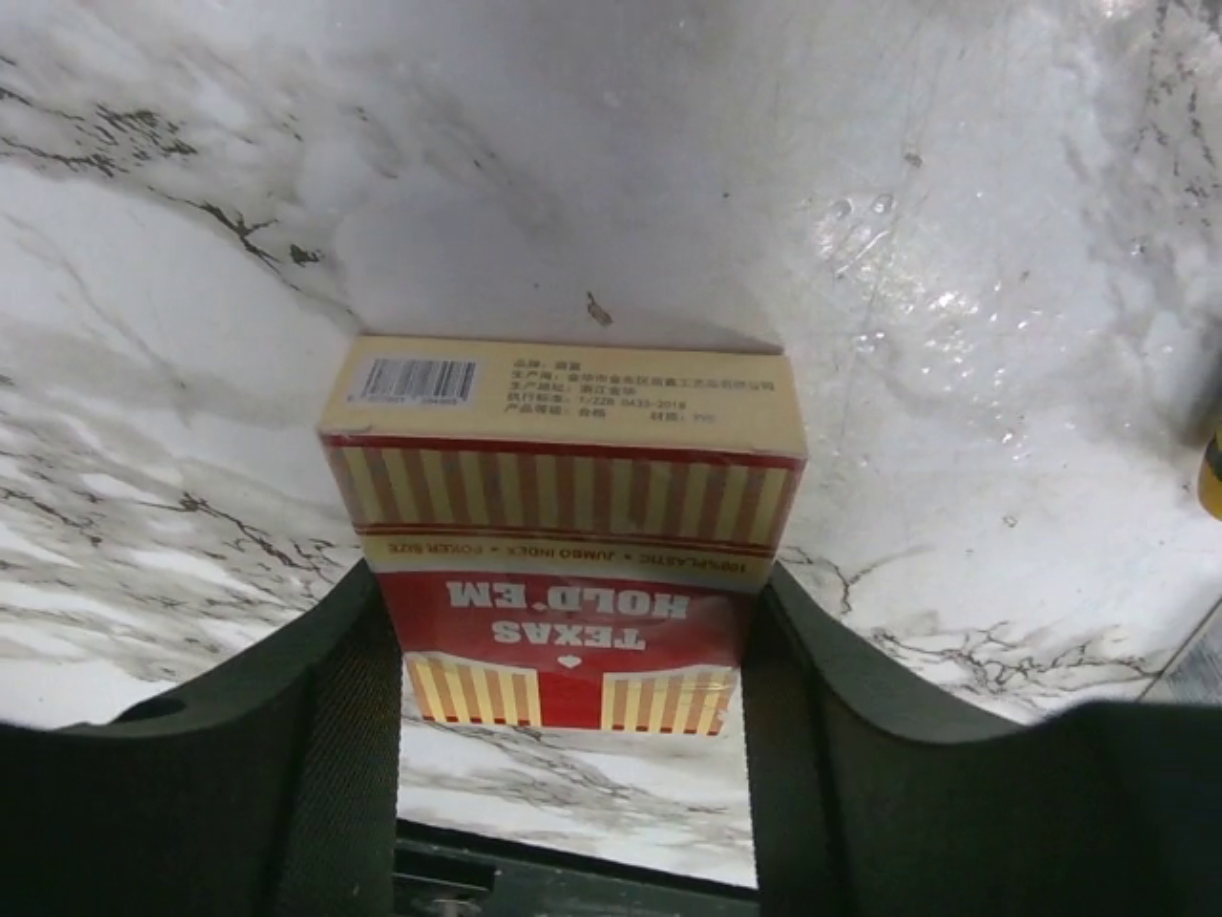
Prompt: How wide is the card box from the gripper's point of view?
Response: roughly 6.1 cm

